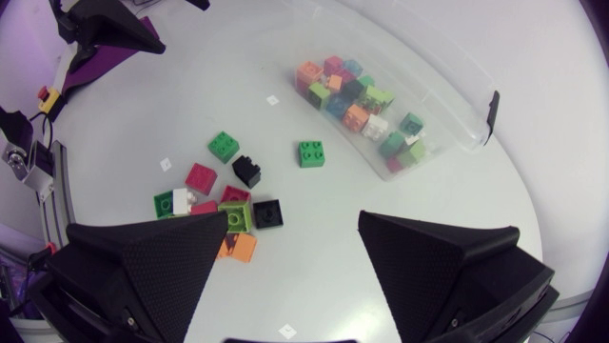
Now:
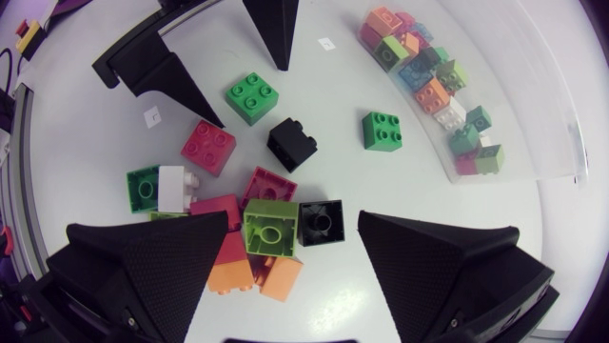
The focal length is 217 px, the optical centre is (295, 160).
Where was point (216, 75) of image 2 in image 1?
[201, 135]
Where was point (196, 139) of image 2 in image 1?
[193, 173]
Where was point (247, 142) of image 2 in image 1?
[223, 173]
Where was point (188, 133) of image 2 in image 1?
[188, 171]
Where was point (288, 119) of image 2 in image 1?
[242, 156]
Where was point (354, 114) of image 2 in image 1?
[291, 146]
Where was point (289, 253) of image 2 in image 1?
[245, 230]
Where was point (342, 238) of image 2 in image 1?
[281, 223]
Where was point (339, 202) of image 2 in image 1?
[277, 201]
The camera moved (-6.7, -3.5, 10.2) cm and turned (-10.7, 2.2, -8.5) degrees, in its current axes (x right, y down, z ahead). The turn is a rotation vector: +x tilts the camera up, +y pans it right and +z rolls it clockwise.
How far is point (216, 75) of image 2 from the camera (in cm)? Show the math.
In image 1: (201, 135)
Lens distortion: too large to triangulate
Estimated depth ≈ 18.5 cm
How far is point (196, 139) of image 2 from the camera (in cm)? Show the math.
In image 1: (193, 173)
Lens distortion: too large to triangulate
Estimated depth ≈ 14.9 cm
